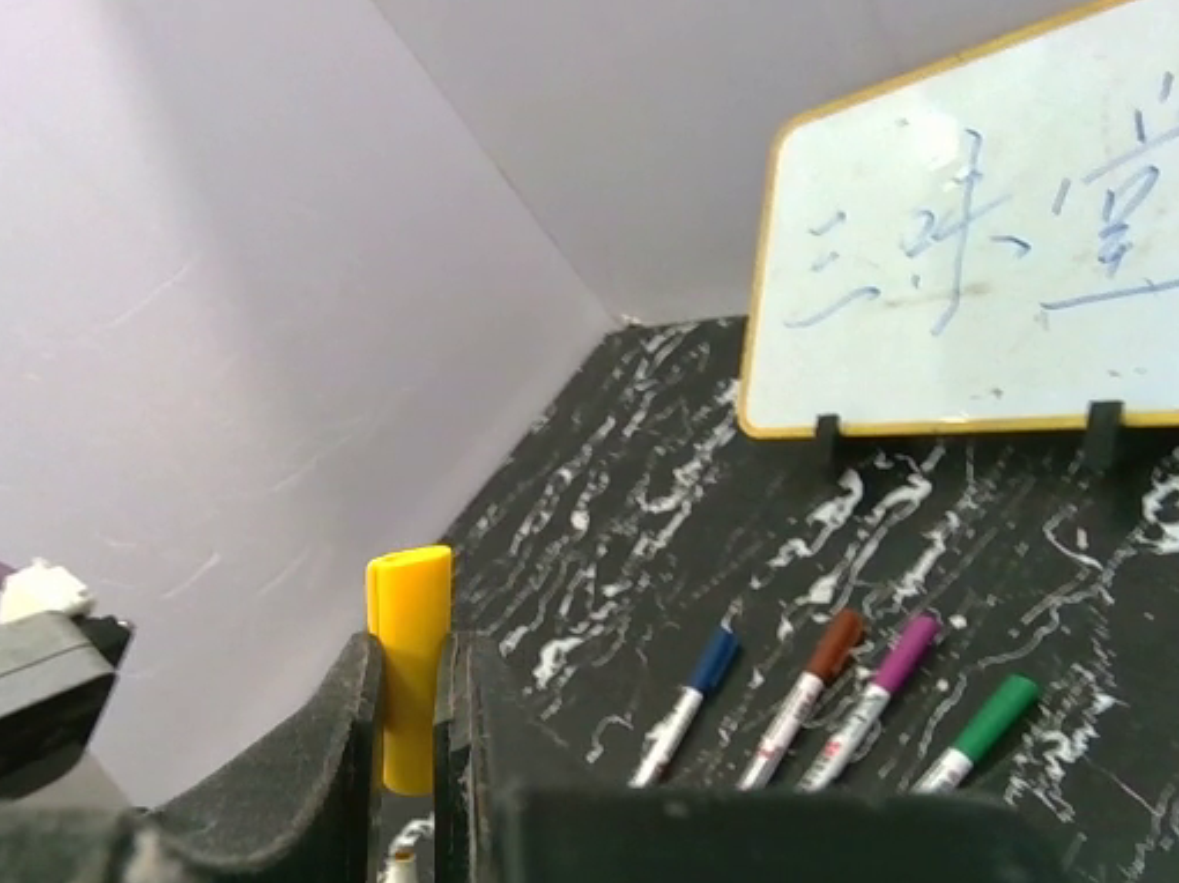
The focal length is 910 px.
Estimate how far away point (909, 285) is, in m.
0.506
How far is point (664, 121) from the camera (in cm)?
68.7
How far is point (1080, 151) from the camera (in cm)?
43.9
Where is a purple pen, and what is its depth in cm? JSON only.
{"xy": [923, 629], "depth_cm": 42.2}
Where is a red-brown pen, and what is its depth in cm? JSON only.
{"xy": [847, 629], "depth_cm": 45.4}
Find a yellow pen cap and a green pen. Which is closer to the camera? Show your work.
Yellow pen cap: at (410, 583), depth ≈ 13.9 cm
Green pen: at (1016, 694), depth ≈ 37.2 cm
Compare the depths: 13.9 < 37.2
Closer: yellow pen cap
